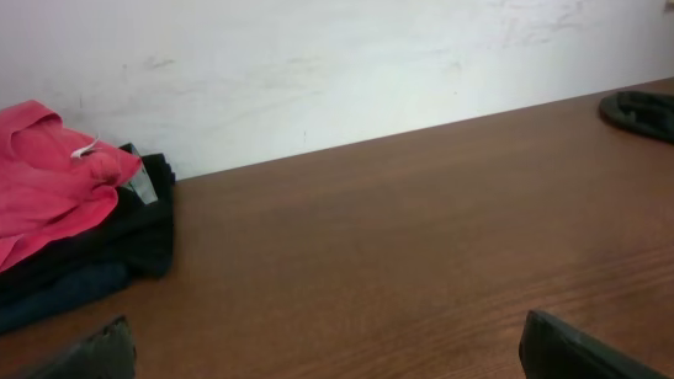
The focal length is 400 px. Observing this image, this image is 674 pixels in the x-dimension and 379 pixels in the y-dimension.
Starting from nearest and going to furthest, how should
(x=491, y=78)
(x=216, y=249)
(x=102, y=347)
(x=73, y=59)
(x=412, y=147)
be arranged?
(x=102, y=347)
(x=216, y=249)
(x=73, y=59)
(x=412, y=147)
(x=491, y=78)

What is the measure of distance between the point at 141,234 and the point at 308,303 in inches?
7.25

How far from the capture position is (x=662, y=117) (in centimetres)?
59.1

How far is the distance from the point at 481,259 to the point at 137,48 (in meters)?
0.486

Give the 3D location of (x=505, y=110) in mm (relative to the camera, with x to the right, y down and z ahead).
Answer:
(302, -142, 720)

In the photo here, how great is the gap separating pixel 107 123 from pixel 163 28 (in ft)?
0.494

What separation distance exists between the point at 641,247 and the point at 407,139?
1.165 feet

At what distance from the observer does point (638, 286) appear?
33.2cm

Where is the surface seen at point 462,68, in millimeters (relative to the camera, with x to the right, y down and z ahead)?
(206, -199, 660)

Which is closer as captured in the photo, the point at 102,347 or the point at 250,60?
the point at 102,347

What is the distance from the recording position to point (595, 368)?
7.0cm

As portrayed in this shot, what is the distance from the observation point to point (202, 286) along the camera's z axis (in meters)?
0.384

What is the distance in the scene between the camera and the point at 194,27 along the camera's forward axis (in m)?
0.521

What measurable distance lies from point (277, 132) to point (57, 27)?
0.305 metres

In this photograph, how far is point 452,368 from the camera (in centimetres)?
28.2

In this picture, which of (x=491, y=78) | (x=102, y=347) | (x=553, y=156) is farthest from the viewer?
(x=491, y=78)

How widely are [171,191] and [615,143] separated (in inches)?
25.09

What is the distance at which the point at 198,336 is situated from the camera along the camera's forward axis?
328mm

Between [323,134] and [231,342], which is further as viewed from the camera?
[323,134]

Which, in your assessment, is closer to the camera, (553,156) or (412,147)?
(553,156)

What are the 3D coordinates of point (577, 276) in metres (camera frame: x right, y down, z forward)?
(0.211, 0.076, 0.351)

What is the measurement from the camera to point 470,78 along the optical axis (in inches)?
26.46

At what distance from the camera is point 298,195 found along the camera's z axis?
1.725 feet
